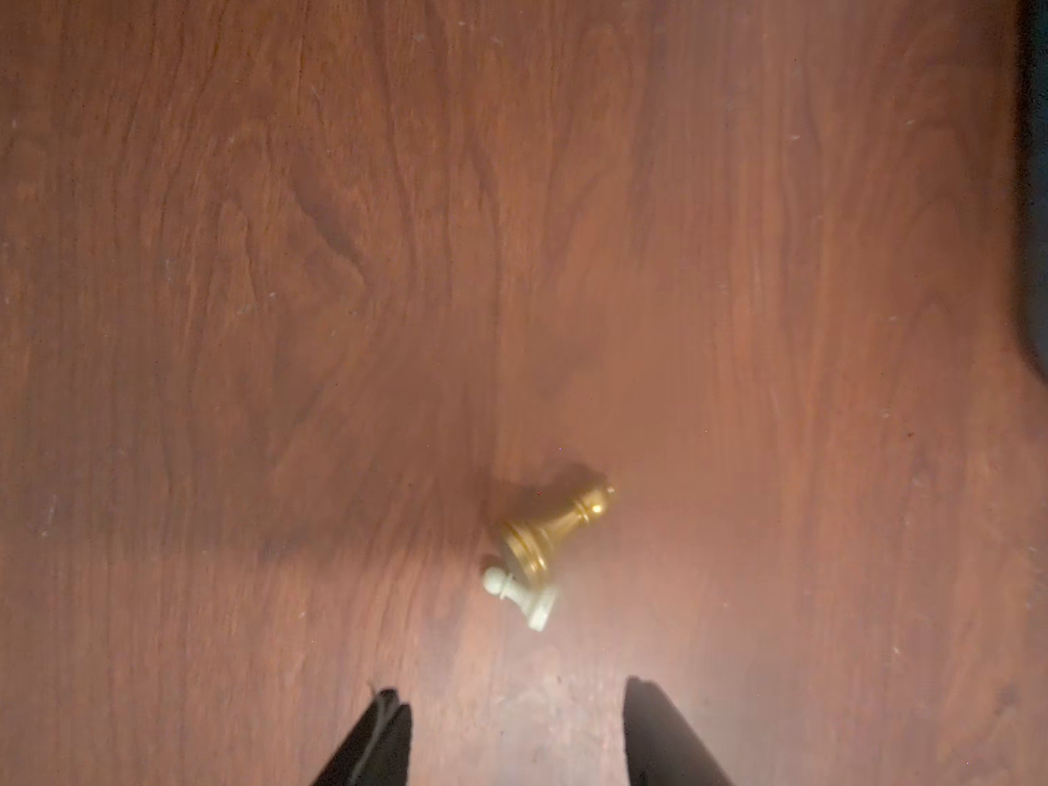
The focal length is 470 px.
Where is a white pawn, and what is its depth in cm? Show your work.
Pixel: (534, 604)
Edge pixels: (484, 588), (550, 610)
Span in pixels = sqrt((550 - 484)**2 + (610 - 588)**2) = 70 px
Real span ~ 2.4 cm
Depth = focal length * real span / span in pixels = 470 * 2.4 / 70 = 16.1 cm
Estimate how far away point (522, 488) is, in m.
0.168
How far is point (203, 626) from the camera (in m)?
0.158
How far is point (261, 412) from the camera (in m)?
0.160
